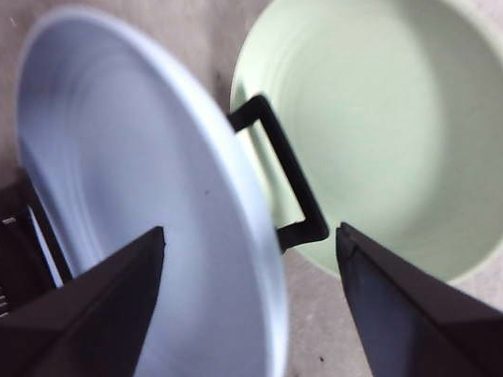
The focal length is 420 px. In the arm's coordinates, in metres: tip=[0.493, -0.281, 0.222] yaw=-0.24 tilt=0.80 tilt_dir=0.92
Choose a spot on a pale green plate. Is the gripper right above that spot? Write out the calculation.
Pale green plate: pixel (401, 100)
Going straight down, the gripper lands at: (178, 279)
Offset right in the picture ~ 0.115 m
Offset up in the picture ~ 0.097 m
Picture right, in the arm's axes = (cos(yaw), sin(yaw)) = (cos(-0.24), sin(-0.24)) = (0.971, -0.238)
Picture up, in the arm's axes = (-sin(yaw), cos(yaw)) = (0.238, 0.971)
Move = offset right * picture right + offset up * picture up = 0.115 * (0.971, -0.238) + 0.097 * (0.238, 0.971) = (0.135, 0.067) m
Goal = tip + move = (0.493, -0.281) + (0.135, 0.067) = (0.628, -0.214) m
Distance to move = sqrt(0.135**2 + 0.067**2) = 0.151 m
Lined up (within 0.02 m)? 0.151 >= 0.02, so no
